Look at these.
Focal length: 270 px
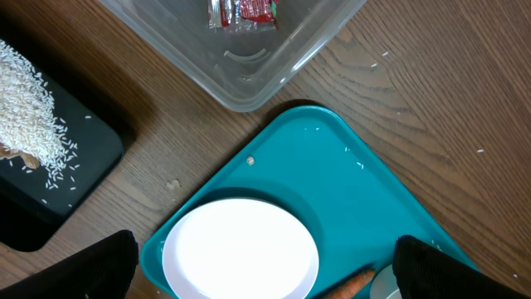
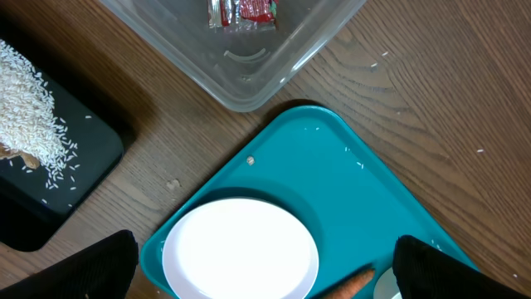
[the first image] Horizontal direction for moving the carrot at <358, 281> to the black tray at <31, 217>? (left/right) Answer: Left
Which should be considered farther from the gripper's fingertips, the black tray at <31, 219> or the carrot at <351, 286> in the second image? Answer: The black tray
